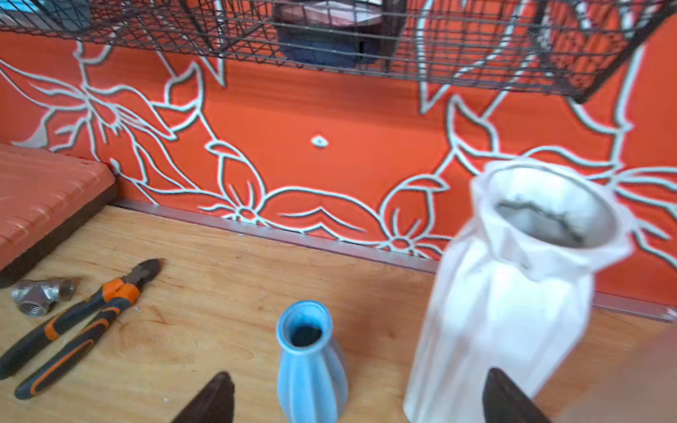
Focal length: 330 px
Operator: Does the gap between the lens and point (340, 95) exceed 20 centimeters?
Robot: yes
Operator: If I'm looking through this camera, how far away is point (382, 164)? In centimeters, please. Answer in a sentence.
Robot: The range from the camera to point (382, 164) is 40.6 centimeters.
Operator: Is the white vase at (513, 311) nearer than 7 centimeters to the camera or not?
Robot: no
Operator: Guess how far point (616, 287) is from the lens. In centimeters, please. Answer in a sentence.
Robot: From the lens, point (616, 287) is about 41.0 centimeters away.
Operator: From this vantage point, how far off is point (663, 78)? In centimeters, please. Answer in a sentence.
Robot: In camera coordinates, point (663, 78) has a depth of 27.0 centimeters.
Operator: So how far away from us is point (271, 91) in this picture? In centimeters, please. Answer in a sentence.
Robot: In camera coordinates, point (271, 91) has a depth of 39.1 centimeters.
